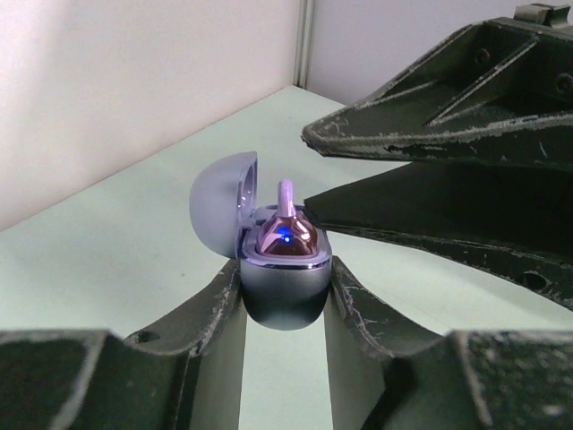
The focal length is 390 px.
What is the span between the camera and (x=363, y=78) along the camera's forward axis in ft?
2.959

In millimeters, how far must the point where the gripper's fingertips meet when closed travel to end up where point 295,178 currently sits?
537

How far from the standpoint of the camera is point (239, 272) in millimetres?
121

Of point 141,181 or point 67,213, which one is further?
point 141,181

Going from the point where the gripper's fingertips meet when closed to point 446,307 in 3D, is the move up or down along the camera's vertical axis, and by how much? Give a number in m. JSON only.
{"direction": "down", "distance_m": 0.102}

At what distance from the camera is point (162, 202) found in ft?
2.001

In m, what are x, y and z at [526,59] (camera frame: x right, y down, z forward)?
(0.079, -0.051, 0.124)

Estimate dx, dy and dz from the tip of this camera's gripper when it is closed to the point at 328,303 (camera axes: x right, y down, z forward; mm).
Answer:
(11, 6, -38)

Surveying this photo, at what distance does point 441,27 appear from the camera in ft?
2.439

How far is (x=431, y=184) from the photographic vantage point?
0.462ft

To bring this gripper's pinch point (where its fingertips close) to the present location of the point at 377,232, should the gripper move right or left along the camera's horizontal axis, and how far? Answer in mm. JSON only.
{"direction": "right", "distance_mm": 30}

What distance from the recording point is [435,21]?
29.37 inches

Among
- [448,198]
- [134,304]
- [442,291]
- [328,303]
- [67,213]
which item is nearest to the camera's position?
[328,303]

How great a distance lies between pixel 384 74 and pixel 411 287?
1.780 ft

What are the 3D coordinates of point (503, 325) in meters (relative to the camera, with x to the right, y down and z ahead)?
(0.277, 0.141, 0.483)

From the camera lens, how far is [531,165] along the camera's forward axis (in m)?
0.105

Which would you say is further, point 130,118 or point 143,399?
point 130,118

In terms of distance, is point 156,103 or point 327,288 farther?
point 156,103

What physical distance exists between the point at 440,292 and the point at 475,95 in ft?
1.455

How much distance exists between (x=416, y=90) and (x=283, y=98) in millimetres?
813

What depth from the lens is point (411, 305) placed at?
0.497 meters

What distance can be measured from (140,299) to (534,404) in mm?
498

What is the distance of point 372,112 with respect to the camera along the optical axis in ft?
0.410

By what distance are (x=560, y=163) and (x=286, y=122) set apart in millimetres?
753

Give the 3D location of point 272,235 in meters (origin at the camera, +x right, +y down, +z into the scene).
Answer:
(-0.004, 0.006, 0.111)

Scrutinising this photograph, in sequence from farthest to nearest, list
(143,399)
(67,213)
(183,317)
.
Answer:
1. (67,213)
2. (183,317)
3. (143,399)

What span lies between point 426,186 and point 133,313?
41.8 cm
